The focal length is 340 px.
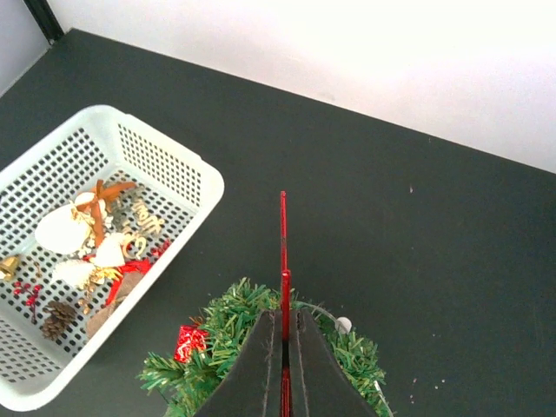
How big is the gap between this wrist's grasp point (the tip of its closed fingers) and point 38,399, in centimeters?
37.9

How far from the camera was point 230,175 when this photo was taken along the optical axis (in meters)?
0.60

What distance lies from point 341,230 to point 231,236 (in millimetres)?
181

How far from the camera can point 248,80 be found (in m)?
0.71

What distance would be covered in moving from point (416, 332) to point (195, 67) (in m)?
0.65

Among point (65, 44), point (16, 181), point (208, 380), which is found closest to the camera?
point (208, 380)

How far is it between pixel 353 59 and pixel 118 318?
539mm

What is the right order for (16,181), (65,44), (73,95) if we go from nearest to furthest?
(16,181), (73,95), (65,44)

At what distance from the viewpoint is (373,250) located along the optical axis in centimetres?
55.0

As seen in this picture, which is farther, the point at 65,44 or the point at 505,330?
the point at 65,44

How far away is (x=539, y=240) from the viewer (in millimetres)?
576

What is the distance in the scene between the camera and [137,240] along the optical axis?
1.705 ft

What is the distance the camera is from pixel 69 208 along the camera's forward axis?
51.3 cm

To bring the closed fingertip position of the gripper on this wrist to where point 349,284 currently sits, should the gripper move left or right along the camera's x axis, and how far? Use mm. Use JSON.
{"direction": "right", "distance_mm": 113}

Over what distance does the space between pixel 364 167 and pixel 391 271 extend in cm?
19.7

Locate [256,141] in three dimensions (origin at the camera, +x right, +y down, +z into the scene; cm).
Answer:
(-3.3, -12.8, 63.7)

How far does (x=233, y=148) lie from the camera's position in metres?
0.62

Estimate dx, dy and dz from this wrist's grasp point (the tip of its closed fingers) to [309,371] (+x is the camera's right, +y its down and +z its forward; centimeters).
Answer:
(0.4, -0.3, -3.2)

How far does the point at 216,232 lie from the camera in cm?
54.9

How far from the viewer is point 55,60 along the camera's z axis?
2.311 feet

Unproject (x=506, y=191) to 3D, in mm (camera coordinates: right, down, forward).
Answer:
(425, -33, 617)

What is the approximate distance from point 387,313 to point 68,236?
0.48 metres

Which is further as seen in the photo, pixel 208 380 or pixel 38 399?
pixel 38 399

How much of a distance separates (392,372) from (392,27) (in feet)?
1.67

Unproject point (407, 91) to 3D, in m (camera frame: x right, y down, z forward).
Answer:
(0.239, -0.212, 0.609)

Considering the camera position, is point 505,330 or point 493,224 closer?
point 505,330

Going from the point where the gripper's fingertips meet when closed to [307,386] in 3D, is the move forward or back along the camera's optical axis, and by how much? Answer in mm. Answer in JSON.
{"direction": "back", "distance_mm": 37}
